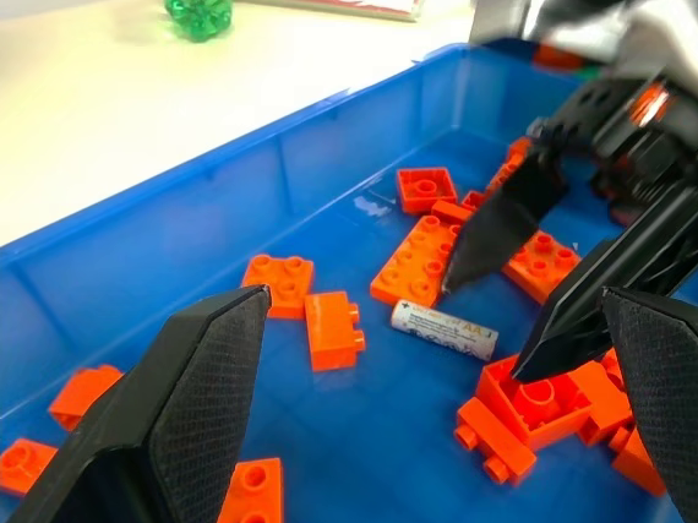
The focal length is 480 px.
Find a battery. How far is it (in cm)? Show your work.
Location: (443, 328)
Opposite edges: (392, 311), (494, 347)
Span in the image = sqrt((494 - 392)**2 + (347 - 311)**2) = 108 px
Physical span ~ 4.5 cm
Depth = focal length * physical span / span in the image = 480 * 4.5 / 108 = 20.0 cm
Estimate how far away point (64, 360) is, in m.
0.187
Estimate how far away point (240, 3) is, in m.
0.541
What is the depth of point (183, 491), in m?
0.064
